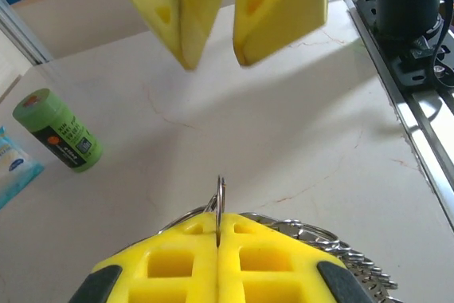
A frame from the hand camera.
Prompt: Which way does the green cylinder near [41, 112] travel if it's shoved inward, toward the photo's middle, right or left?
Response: right

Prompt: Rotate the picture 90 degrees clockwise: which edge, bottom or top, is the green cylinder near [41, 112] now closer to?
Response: top

